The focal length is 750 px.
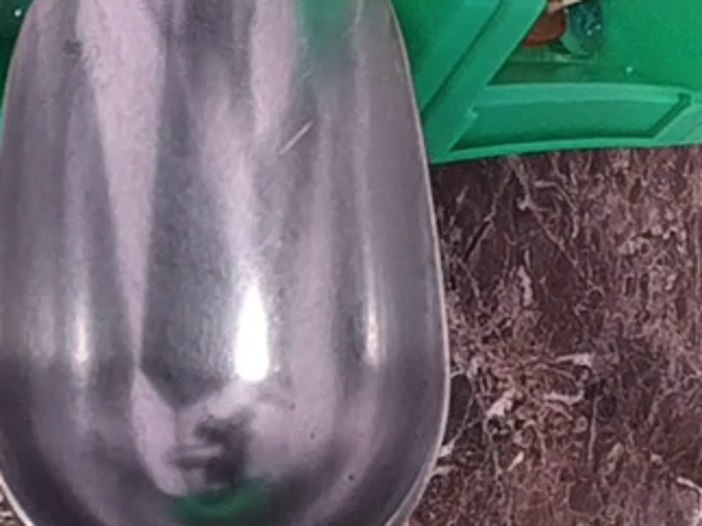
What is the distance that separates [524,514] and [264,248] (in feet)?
0.835

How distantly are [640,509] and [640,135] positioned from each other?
0.216 m

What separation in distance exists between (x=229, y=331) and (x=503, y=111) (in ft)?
0.410

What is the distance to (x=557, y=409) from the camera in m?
0.298

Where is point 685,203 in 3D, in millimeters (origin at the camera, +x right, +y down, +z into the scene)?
(149, -26, 309)

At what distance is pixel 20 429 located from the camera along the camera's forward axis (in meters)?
0.083

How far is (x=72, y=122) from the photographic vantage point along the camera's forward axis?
0.093m

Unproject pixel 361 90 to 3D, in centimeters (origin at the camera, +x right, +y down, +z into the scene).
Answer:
(0.2, -2.5, 10.5)

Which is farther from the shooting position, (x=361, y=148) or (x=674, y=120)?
(x=674, y=120)

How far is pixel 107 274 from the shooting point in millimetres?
90

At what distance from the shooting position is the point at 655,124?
227 millimetres

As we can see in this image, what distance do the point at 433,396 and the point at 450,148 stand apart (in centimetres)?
10.7

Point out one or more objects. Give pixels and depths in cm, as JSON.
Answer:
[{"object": "empty metal scoop", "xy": [205, 290], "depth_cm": 9.2}]

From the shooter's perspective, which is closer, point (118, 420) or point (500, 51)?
point (118, 420)

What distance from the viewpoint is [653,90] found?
0.714ft

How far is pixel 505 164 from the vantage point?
25.2 centimetres

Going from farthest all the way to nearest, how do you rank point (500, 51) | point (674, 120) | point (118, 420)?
1. point (674, 120)
2. point (500, 51)
3. point (118, 420)

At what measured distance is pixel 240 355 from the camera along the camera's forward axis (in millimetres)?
91
